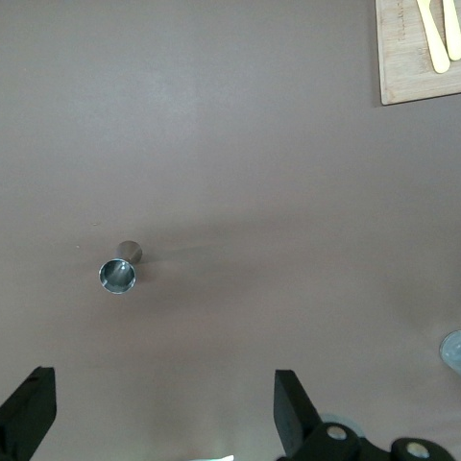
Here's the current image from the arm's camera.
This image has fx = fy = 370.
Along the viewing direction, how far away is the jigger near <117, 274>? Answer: Close to 51.9 cm.
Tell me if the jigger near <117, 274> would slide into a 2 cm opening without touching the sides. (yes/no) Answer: no
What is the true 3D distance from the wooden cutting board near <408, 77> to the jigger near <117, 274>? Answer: My estimate is 51.1 cm.
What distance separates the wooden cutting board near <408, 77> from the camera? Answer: Maybe 54.3 cm.
